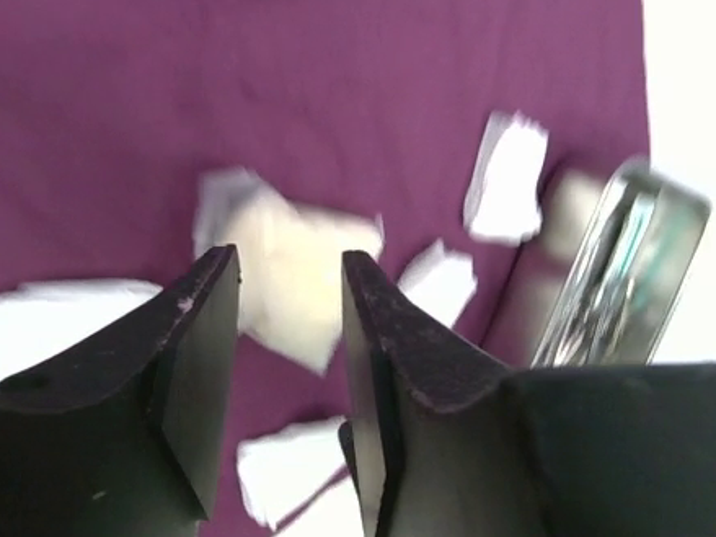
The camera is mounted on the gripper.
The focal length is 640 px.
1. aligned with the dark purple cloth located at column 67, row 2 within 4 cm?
No.
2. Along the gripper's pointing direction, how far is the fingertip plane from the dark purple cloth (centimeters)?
13.3 cm.
